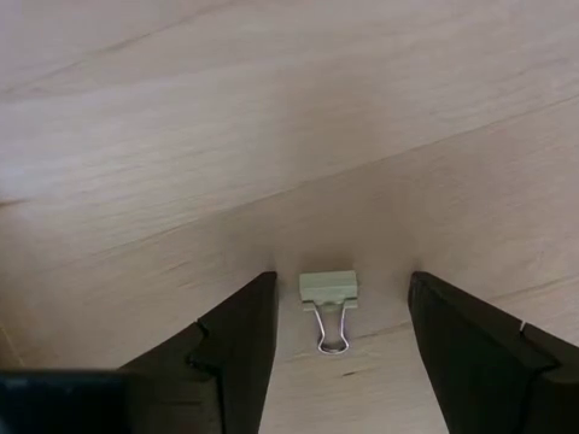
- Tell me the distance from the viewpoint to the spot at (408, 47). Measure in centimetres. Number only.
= 9.0
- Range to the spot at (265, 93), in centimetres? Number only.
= 9.4
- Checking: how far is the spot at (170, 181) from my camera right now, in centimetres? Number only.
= 10.0
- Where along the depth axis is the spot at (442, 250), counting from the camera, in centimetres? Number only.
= 10.1
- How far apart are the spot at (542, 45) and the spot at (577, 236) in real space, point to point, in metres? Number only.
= 0.049
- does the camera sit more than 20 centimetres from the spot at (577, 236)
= no
